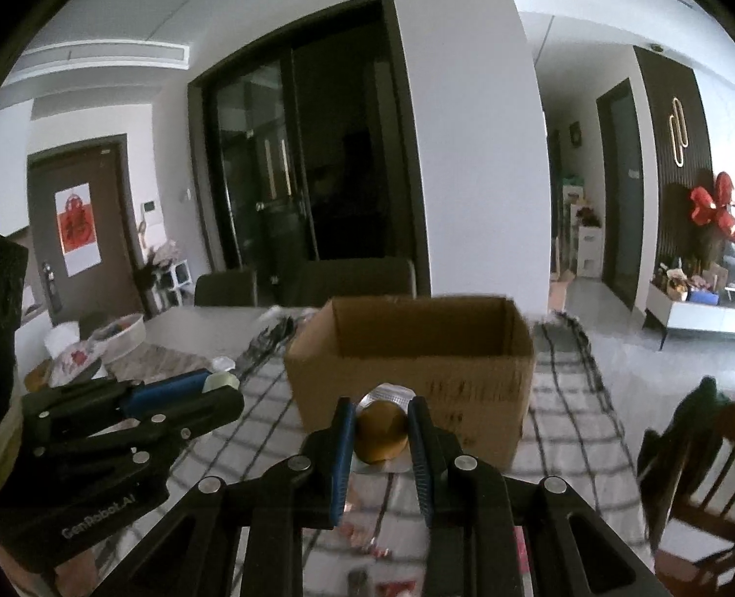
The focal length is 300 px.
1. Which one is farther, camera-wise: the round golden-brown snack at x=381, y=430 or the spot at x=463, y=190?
Probably the spot at x=463, y=190.
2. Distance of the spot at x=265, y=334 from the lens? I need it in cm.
Roughly 70.1 centimeters.
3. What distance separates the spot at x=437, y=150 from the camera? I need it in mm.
It's roughly 1215 millimeters from the lens.
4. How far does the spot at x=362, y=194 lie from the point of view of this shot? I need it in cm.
Roughly 160.7 centimeters from the viewpoint.
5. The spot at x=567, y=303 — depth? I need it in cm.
Roughly 222.5 centimeters from the viewpoint.
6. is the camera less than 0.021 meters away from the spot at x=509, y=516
Nope.
